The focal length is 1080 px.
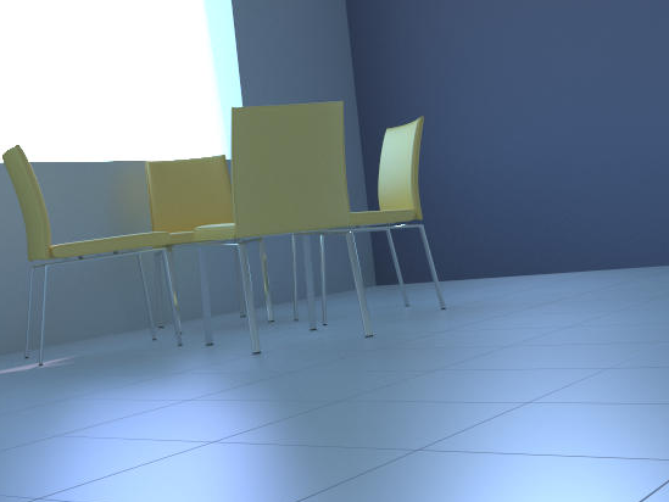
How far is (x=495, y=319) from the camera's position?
3309mm

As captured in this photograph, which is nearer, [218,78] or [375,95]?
[218,78]

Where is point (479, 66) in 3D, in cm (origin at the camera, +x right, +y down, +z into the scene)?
(74, -94, 551)

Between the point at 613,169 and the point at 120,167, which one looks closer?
the point at 120,167

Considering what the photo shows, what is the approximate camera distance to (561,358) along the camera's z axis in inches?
90.4

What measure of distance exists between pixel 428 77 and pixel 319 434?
13.7ft

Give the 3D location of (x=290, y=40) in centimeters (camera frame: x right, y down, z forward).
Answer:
(-23, -108, 552)

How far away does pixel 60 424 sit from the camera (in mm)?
2118

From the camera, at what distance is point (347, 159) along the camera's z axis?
5.86 meters

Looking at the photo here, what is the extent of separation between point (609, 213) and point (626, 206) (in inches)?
3.6

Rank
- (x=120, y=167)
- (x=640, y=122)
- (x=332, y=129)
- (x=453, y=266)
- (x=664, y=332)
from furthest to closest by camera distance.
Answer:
(x=453, y=266) > (x=640, y=122) > (x=120, y=167) > (x=332, y=129) > (x=664, y=332)

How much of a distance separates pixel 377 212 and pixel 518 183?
1.81 meters

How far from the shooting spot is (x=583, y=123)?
5.21 m

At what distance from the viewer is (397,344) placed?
292 cm

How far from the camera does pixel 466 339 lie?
2861 mm

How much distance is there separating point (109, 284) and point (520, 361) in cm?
247

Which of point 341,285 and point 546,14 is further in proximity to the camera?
point 341,285

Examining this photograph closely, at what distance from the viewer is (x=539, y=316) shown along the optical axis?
3.28 meters

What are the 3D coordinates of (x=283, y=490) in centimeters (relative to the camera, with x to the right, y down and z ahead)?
(-6, 30, 137)

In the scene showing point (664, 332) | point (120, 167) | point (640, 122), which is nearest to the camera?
point (664, 332)

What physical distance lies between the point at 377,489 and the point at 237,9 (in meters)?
4.17

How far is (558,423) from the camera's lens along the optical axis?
161cm

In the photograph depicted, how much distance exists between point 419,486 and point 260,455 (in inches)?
14.4
